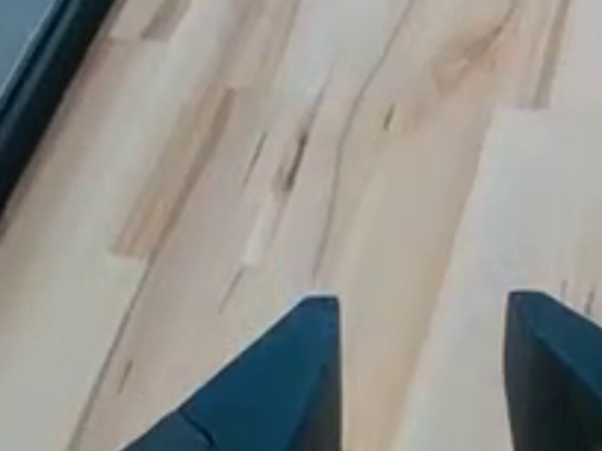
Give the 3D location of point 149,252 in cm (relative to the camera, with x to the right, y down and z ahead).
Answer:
(-6.5, 1.1, 42.0)

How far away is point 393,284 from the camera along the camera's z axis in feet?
1.20

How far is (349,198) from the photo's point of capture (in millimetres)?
392

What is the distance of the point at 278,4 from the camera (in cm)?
46.5

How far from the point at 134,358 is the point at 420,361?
0.397ft

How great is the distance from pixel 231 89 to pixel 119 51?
0.08m

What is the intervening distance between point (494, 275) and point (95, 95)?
235 mm

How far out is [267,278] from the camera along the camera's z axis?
15.31 inches

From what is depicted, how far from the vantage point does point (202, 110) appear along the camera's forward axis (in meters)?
0.45

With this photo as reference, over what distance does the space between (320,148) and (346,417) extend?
121 mm

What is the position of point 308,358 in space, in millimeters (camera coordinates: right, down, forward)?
(1, 12, 87)

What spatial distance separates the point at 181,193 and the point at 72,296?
0.213 feet

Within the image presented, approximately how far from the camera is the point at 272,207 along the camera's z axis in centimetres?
40.5

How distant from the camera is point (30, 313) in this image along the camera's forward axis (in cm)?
42.8

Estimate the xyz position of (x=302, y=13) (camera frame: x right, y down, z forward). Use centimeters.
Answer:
(0.1, -10.2, 45.6)

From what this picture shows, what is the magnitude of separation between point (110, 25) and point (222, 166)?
5.18 inches

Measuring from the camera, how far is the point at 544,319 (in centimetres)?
9.7

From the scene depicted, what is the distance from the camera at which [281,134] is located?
0.42 metres
